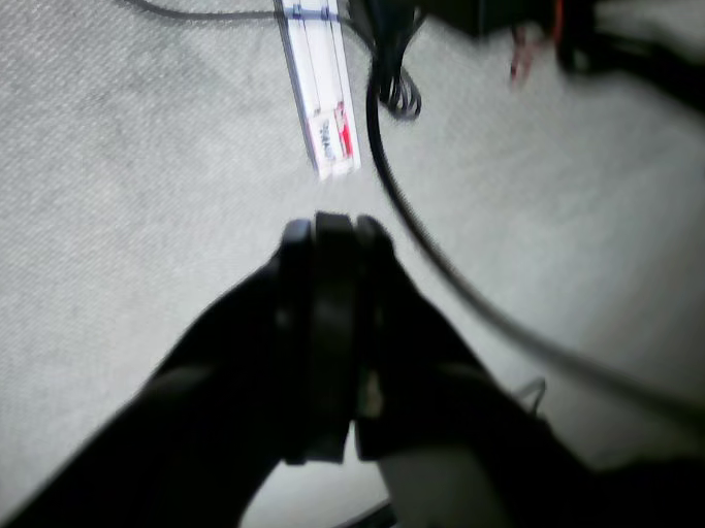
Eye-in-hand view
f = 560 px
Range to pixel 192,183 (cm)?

88.4 cm

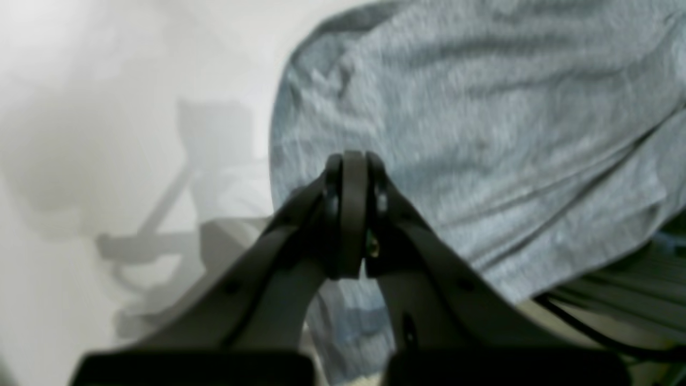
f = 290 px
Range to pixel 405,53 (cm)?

18.9 cm

